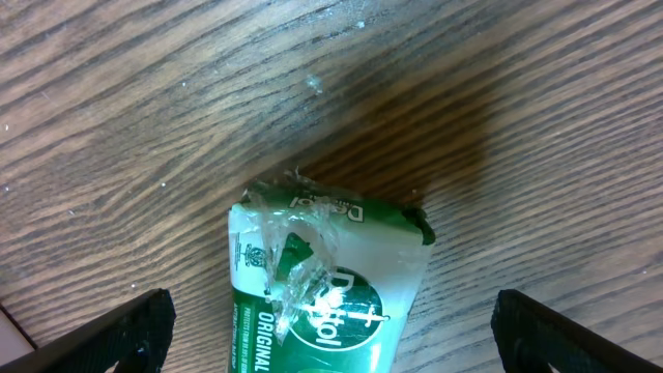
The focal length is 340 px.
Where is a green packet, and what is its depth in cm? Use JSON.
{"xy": [329, 248], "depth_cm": 8.7}
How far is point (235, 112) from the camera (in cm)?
10.5
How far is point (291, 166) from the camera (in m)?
0.11
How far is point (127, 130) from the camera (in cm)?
11.0
